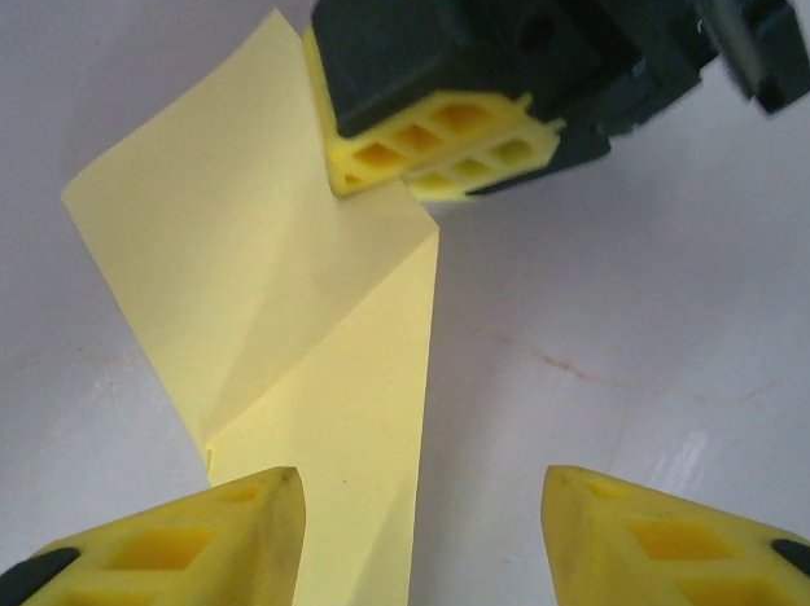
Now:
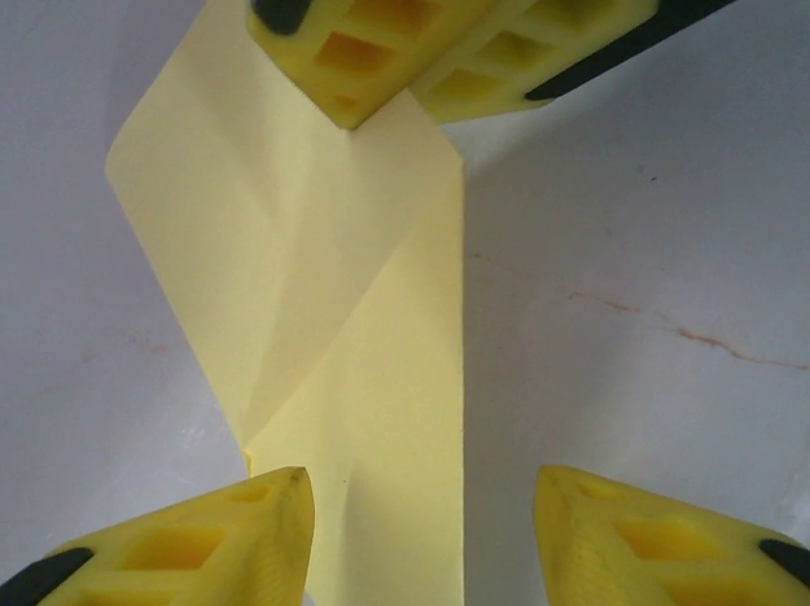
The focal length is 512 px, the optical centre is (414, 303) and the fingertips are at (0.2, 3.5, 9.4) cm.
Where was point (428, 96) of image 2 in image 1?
[409, 184]
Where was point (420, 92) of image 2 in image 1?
[406, 181]
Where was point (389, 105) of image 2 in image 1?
[382, 186]
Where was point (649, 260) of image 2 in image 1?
[526, 310]
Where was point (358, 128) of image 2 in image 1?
[350, 197]
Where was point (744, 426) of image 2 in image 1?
[585, 425]
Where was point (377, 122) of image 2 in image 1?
[369, 195]
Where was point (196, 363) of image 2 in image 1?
[151, 370]
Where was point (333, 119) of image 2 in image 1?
[333, 189]
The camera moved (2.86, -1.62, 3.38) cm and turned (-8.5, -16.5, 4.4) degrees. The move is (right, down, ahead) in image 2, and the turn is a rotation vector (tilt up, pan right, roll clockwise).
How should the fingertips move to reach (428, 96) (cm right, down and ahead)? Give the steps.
In image 1: (409, 184)
Lens distortion: small
Without the rotation = (409, 184) rotated by (8.5, 16.5, -4.4) degrees = (551, 88)
Parallax in x = 551 - 428 = 123 px
Pixels from centre = 551 - 414 = 137 px
Depth = (focal length * move right - pixels from centre * move ahead) / parallax = (512 * 2.86 - 137 * 3.38) / 123 = (1464.32 - 463.06) / 123 = 1001.26 / 123 = 8.1 cm
Right of the camera = (x - centre x) * depth / focal length = (428 - 414) * 8.1 / 512 = 0.2 cm
Down from the camera = (y - centre y) * depth / focal length = (96 - 303) * 8.1 / 512 = -3.3 cm
From the fingertips = (right, down, depth) - fingertips = (0.2, -3.3, 8.1) - (0.2, 3.5, 9.4) = (0.0, -6.8, -1.3) cm
Is that point where the fingertips would close? no
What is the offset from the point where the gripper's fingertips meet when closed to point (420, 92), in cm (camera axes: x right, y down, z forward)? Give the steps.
In image 1: (406, 181)
Lens distortion: small
Without the rotation = (406, 181) rotated by (8.5, 16.5, -4.4) degrees = (547, 86)
Parallax in x = 547 - 420 = 127 px
Pixels from centre = 547 - 414 = 133 px
Depth = (focal length * move right - pixels from centre * move ahead) / parallax = (512 * 2.86 - 133 * 3.38) / 127 = (1464.32 - 449.54) / 127 = 1014.78 / 127 = 8.0 cm
Right of the camera = (x - centre x) * depth / focal length = (420 - 414) * 8.0 / 512 = 0.1 cm
Down from the camera = (y - centre y) * depth / focal length = (92 - 303) * 8.0 / 512 = -3.3 cm
From the fingertips = (right, down, depth) - fingertips = (0.1, -3.3, 8.0) - (0.2, 3.5, 9.4) = (-0.1, -6.8, -1.4) cm
Is that point where the fingertips would close? no
